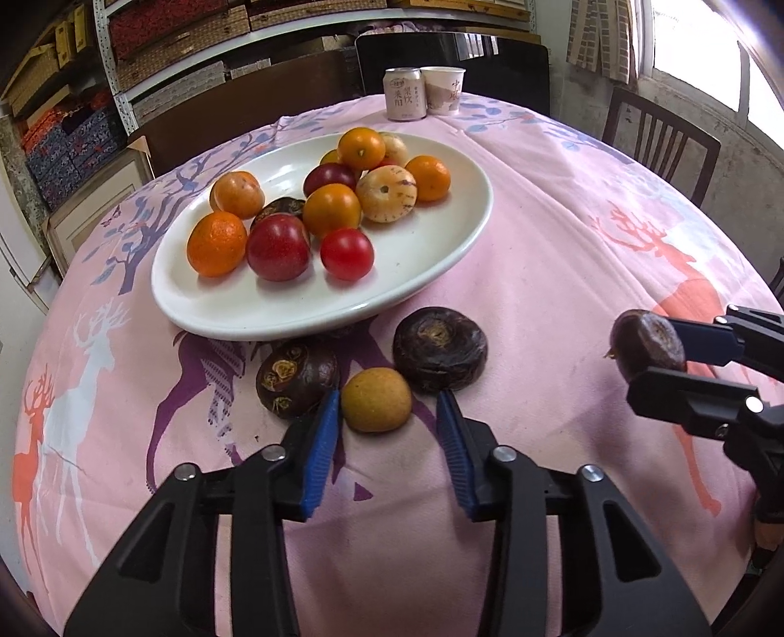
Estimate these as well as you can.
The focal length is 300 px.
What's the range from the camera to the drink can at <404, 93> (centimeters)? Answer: 36.1 centimeters.
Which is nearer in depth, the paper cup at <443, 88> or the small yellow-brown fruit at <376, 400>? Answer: The small yellow-brown fruit.
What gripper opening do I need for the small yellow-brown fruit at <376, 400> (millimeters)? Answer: 28 millimeters.
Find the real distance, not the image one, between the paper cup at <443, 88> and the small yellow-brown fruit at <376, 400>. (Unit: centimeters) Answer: 47.8 centimeters.
